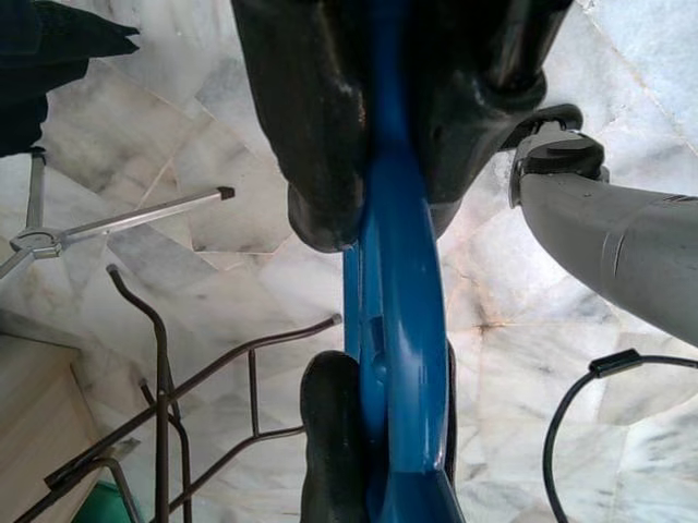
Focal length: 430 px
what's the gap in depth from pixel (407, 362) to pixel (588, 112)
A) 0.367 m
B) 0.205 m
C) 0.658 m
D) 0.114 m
C

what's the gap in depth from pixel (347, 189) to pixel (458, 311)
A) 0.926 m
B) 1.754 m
A

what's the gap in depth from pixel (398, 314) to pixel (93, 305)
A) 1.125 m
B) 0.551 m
A

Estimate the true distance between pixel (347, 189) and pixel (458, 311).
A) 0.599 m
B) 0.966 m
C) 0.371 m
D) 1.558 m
B

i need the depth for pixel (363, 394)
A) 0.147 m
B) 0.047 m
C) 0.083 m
C

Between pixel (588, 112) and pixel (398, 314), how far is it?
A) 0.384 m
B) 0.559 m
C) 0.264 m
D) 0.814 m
D

